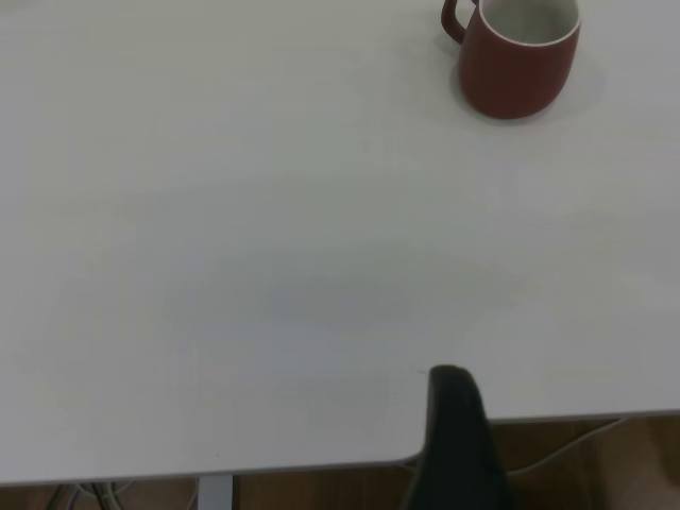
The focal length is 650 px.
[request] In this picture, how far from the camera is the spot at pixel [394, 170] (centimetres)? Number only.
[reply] 55.5
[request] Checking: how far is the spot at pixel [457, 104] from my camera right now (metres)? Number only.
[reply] 0.585
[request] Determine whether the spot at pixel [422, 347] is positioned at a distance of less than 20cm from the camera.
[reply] no
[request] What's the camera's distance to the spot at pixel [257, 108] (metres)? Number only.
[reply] 0.584
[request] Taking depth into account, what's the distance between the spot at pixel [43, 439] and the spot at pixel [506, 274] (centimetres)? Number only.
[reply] 35.9
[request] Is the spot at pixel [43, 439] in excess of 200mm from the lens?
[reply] yes
